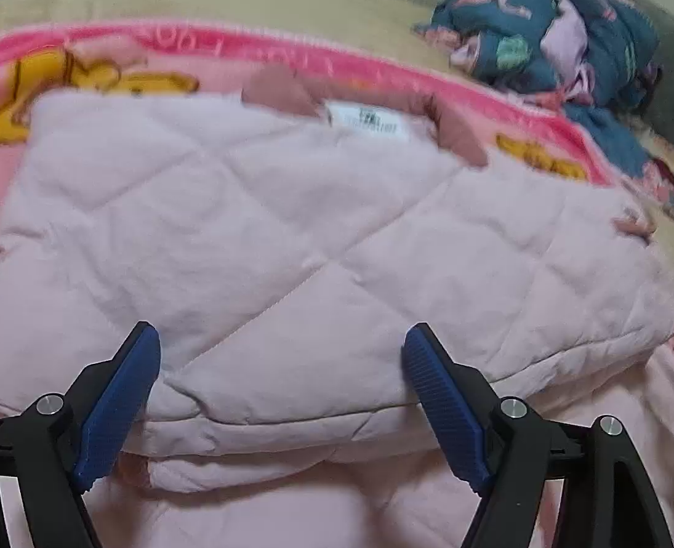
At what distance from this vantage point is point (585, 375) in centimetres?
17.4

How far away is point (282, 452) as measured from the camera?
124 millimetres

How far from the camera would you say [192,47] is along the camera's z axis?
38.1cm

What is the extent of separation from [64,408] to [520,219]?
0.721 ft

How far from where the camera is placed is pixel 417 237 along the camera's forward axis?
0.166 meters

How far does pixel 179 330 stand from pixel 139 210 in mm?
53

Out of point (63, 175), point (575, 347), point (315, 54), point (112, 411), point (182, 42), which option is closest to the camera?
point (112, 411)

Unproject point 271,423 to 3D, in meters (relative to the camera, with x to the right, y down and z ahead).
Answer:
(-0.019, 0.048, 0.112)

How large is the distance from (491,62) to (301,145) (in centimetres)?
68.1

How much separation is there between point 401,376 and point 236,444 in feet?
0.196

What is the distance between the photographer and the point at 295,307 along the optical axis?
13.2 centimetres

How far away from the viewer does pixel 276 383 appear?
0.116 meters

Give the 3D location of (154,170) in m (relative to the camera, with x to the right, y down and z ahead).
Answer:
(-0.078, -0.044, 0.144)

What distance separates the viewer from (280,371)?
0.119 meters

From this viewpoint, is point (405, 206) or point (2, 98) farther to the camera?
point (2, 98)

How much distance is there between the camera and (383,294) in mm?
144

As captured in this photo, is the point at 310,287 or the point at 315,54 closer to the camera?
the point at 310,287

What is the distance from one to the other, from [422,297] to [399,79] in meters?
0.451

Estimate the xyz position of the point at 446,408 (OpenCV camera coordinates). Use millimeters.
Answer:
(29, 35, 91)

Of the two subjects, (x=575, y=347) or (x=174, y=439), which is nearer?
(x=174, y=439)

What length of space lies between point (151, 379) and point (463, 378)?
8.9cm

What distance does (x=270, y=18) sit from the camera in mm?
615

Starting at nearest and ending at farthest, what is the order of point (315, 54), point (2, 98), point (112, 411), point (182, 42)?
point (112, 411), point (2, 98), point (182, 42), point (315, 54)
